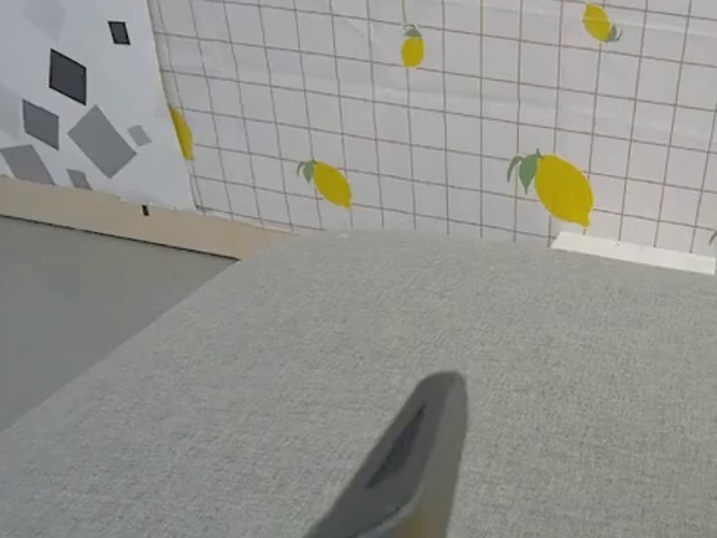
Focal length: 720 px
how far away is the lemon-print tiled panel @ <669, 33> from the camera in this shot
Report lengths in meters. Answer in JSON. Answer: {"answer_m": 0.779}
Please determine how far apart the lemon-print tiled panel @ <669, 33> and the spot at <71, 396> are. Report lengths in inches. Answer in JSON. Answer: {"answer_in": 27.8}
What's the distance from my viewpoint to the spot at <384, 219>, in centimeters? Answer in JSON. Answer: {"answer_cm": 104.6}
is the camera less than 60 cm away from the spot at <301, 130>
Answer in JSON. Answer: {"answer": false}
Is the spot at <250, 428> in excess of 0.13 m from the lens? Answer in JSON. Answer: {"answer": true}
